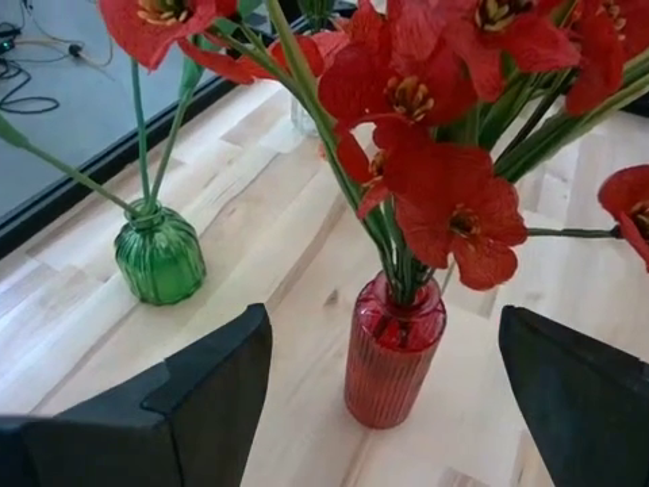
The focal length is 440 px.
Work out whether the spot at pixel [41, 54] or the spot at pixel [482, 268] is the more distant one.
The spot at pixel [41, 54].
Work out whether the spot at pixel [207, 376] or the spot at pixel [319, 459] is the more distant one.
The spot at pixel [319, 459].
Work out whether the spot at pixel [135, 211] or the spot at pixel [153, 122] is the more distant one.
The spot at pixel [153, 122].
